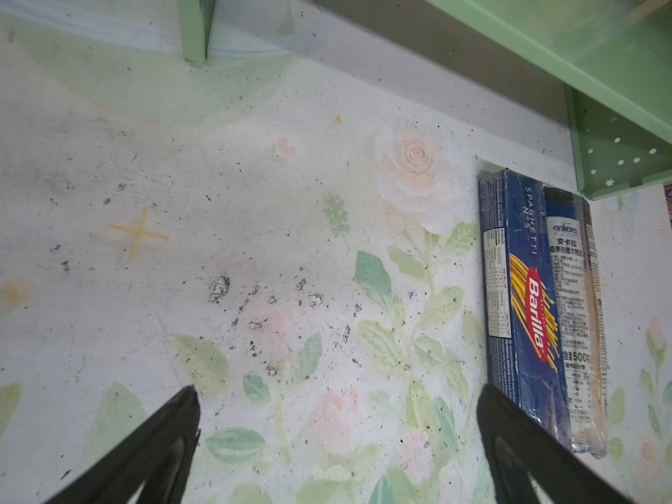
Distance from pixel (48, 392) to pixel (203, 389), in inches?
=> 2.9 in
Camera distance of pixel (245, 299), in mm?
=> 195 mm
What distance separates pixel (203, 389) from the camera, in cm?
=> 17.9 cm
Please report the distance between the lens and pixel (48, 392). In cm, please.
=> 15.4 cm
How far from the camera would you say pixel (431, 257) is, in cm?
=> 25.7 cm
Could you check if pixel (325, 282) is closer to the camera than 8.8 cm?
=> no
